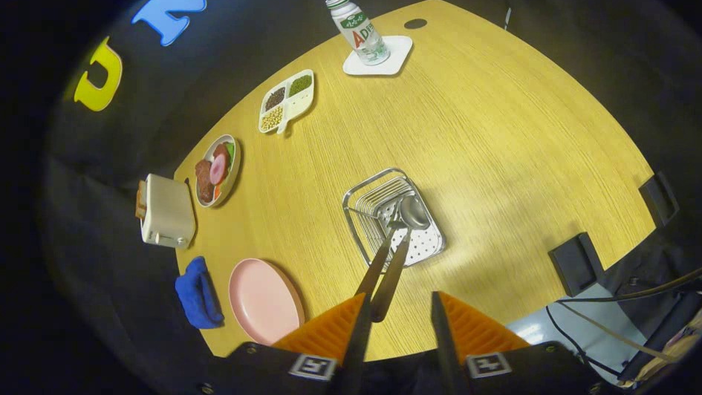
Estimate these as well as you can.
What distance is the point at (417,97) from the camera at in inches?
The camera is 14.1 in from the point at (417,97).
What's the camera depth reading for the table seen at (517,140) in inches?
Depth: 10.0 in.
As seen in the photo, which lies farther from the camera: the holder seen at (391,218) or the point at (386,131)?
The point at (386,131).
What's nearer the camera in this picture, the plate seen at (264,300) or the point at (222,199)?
The plate seen at (264,300) is the nearer one.
